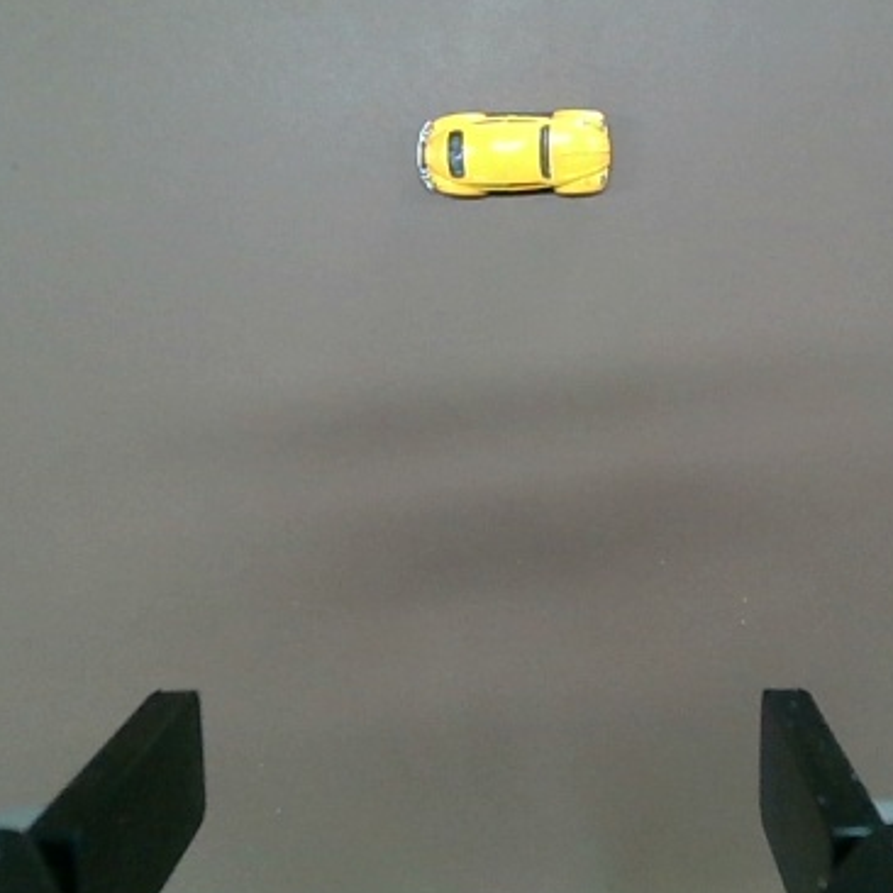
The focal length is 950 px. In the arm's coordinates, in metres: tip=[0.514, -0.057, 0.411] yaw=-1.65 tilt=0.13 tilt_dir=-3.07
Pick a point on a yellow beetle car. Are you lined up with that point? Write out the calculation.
Yellow beetle car: at (474, 154)
Going straight down, the gripper lands at: (513, 301)
Error right in the picture ≈ -0.019 m
Error up in the picture ≈ 0.088 m
Picture right, in the arm's axes = (cos(yaw), sin(yaw)) = (cos(-1.65), sin(-1.65)) = (-0.079, -0.997)
Picture up, in the arm's axes = (-sin(yaw), cos(yaw)) = (0.997, -0.079)
Move = error right * picture right + error up * picture up = -0.019 * (-0.079, -0.997) + 0.088 * (0.997, -0.079) = (0.089, 0.012) m
Goal = tip + move = (0.514, -0.057) + (0.089, 0.012) = (0.603, -0.045) m
Distance to move = sqrt(0.089^2 + 0.012^2) = 0.090 m
Lined up (within 0.02 m)? 0.090 >= 0.02, so no
